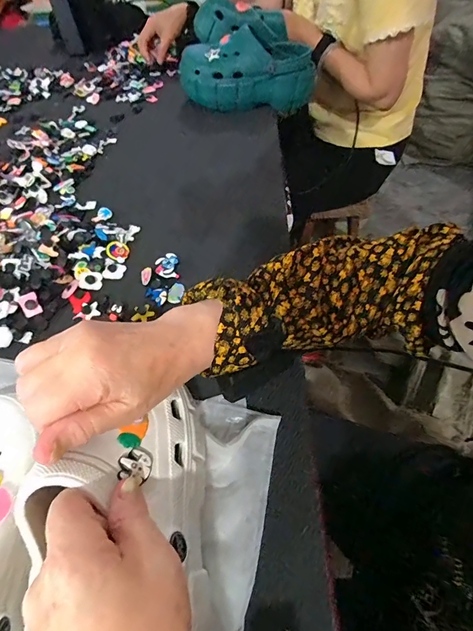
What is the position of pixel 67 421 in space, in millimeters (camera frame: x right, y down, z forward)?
(-99, 62, 207)

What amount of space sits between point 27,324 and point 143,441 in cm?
25.5

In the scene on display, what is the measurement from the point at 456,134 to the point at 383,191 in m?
0.519

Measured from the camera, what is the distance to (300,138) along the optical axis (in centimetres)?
91.0

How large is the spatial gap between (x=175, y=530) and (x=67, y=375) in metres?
0.116

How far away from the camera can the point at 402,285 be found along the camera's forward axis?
288 mm

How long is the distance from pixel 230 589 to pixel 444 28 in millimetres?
2261

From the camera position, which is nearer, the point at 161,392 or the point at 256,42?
the point at 161,392

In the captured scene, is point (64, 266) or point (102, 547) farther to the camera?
point (64, 266)

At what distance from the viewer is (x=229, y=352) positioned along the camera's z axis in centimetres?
26.3

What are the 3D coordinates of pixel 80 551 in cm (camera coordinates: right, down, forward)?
(-7.0, 10.5, 15.8)

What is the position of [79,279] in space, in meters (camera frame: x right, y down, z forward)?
(-0.193, -0.044, 0.437)

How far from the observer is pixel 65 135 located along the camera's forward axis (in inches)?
26.02

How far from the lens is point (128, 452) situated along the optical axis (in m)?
0.236

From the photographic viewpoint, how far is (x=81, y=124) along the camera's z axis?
0.696m

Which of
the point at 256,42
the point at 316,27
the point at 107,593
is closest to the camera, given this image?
the point at 107,593

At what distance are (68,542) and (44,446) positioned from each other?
0.190ft

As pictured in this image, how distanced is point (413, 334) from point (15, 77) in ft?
3.501

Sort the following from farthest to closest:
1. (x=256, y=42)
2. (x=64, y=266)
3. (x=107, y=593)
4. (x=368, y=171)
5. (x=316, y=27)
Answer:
(x=368, y=171), (x=316, y=27), (x=256, y=42), (x=64, y=266), (x=107, y=593)

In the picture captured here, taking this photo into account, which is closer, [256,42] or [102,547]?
[102,547]

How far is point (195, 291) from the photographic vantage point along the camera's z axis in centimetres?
29.6

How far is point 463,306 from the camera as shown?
0.835ft

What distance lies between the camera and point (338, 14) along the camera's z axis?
68.6cm
